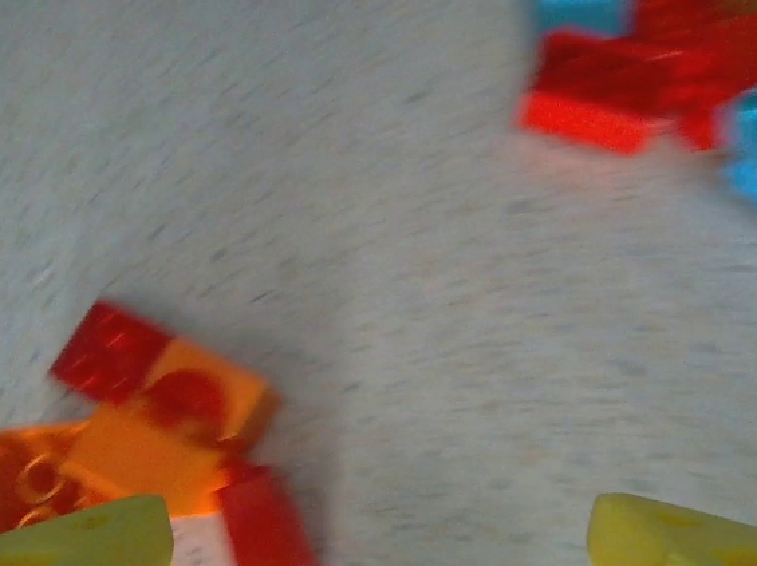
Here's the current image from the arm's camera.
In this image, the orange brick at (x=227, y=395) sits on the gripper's left.
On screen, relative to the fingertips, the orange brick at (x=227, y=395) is higher.
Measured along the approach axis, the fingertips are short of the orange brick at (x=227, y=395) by 6 cm.
